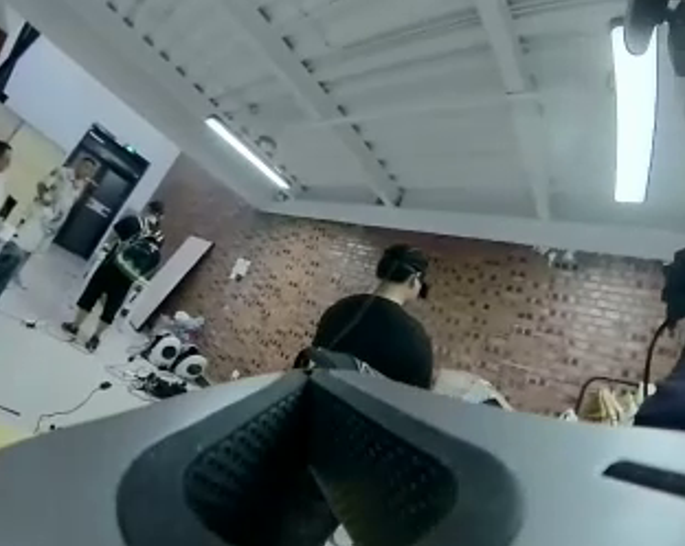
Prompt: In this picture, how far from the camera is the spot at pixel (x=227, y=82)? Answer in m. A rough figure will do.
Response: Depth: 2.8 m.

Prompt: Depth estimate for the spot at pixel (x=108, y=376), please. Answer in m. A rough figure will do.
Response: It's roughly 2.5 m from the lens.

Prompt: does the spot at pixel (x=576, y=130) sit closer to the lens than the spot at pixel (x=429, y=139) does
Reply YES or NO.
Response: YES

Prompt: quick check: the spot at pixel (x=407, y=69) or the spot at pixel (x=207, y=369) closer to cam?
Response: It looks like the spot at pixel (x=407, y=69) is nearer.

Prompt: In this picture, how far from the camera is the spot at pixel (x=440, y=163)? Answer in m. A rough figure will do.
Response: Roughly 2.8 m.

